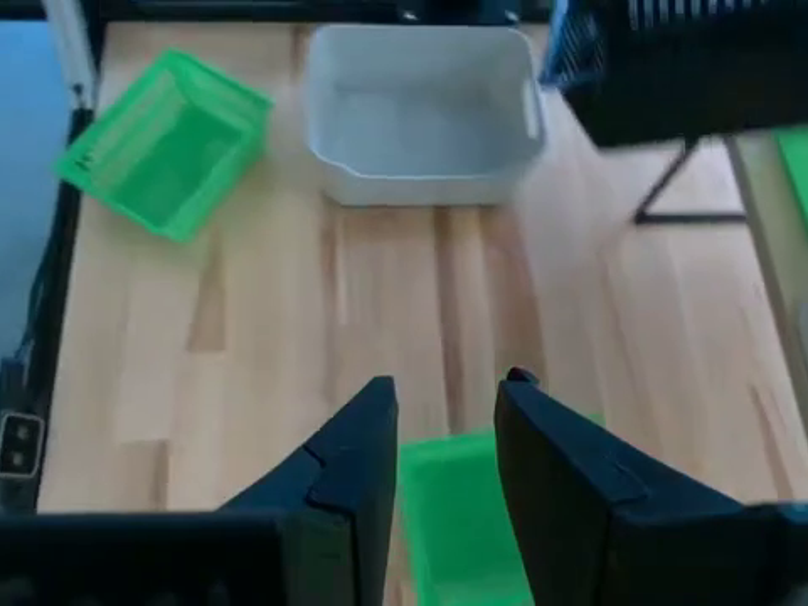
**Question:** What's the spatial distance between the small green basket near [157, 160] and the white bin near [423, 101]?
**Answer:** 10.4 inches

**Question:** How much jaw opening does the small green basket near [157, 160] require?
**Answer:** 4.6 inches

